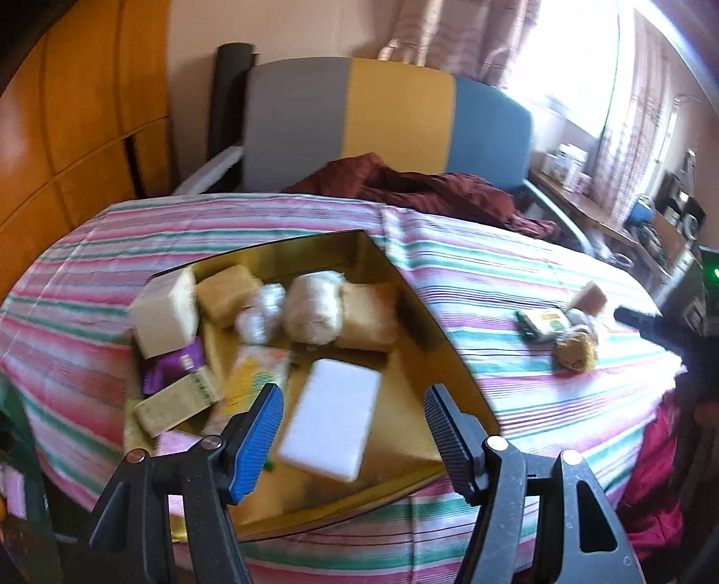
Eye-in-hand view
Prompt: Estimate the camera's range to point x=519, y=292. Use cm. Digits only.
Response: 37.8

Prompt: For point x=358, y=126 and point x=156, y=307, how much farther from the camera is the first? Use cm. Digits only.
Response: 61.5

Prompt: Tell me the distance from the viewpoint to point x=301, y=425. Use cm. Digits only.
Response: 19.1

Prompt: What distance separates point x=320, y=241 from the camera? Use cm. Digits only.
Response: 32.3

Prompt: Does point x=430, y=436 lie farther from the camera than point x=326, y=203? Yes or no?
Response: No.

